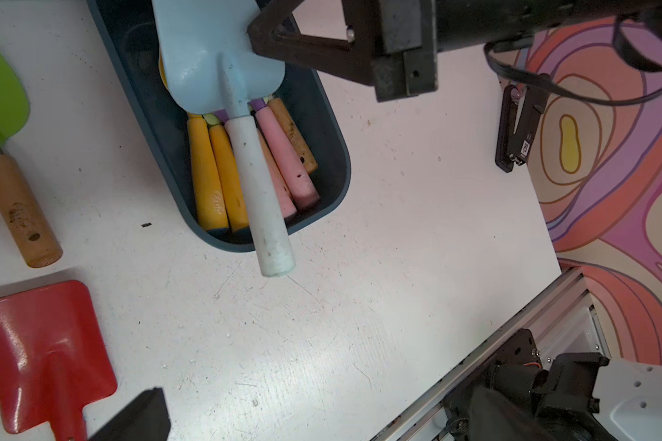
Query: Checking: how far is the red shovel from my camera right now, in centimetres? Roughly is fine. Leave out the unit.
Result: 24
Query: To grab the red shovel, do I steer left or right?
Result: left
